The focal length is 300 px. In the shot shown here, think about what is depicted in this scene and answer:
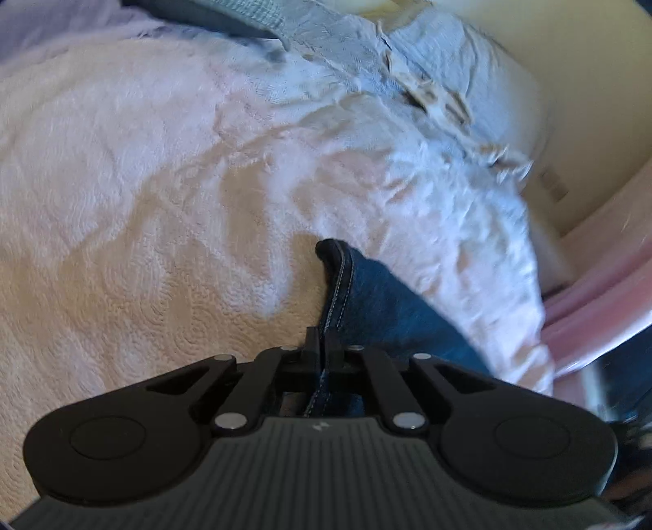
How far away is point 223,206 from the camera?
204mm

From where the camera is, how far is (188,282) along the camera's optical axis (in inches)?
6.34

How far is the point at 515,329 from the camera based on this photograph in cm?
30.3

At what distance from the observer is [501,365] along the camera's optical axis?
0.252m

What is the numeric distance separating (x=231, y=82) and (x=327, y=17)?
0.491 metres

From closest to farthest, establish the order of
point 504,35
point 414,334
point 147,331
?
point 147,331, point 414,334, point 504,35

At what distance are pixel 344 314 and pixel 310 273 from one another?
45 mm

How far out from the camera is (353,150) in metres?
0.332

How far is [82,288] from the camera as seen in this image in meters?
0.122

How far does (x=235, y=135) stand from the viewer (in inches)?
9.98

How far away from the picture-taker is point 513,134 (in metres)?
0.817

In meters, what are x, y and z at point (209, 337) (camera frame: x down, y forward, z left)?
(0.039, 0.150, 0.060)

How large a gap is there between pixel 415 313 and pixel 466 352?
53 millimetres

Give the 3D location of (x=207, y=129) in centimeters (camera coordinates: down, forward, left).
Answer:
(-12.1, 23.8, 10.4)

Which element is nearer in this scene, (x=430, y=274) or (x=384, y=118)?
(x=430, y=274)

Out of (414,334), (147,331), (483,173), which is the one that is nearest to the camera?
(147,331)

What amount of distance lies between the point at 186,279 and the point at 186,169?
0.093 m

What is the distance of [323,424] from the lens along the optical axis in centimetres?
6.1

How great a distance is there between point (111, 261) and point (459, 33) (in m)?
1.111

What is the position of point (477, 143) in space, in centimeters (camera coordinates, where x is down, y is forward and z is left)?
(-31.4, 67.4, -40.1)

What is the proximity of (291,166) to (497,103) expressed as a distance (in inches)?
35.68

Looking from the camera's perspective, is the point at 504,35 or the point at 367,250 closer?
the point at 367,250

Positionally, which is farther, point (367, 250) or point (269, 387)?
point (367, 250)
